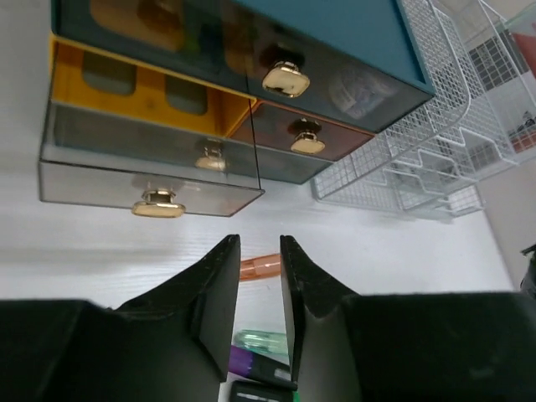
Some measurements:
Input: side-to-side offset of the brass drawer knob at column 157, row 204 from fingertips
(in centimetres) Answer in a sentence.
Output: I need to move sideways to line up with the brass drawer knob at column 157, row 204, and the move is 7.7 cm to the left.
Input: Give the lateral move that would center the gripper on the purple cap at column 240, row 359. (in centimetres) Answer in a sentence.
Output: The sideways correction needed to align the end effector with the purple cap at column 240, row 359 is 2.6 cm to the left.
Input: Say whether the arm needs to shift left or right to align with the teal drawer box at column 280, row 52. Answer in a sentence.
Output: With the gripper as reference, the teal drawer box at column 280, row 52 sits to the right.
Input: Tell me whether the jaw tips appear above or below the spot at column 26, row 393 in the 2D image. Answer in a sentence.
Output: The jaw tips appear above the spot at column 26, row 393 in the 2D image.
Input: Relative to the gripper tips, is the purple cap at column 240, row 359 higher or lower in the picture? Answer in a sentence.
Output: In the picture, the purple cap at column 240, row 359 appears lower than the gripper tips.
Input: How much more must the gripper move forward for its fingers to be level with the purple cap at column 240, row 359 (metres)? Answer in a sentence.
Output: The gripper's remaining advance to be level with the purple cap at column 240, row 359 is 0.010 m.
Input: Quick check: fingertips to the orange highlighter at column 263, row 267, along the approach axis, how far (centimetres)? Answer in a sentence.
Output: Counting only the direction the gripper points, the orange highlighter at column 263, row 267 is ahead of the jaw tips by 11.5 cm.
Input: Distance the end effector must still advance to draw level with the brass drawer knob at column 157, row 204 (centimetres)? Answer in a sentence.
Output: The gripper's remaining advance to be level with the brass drawer knob at column 157, row 204 is 7.0 cm.
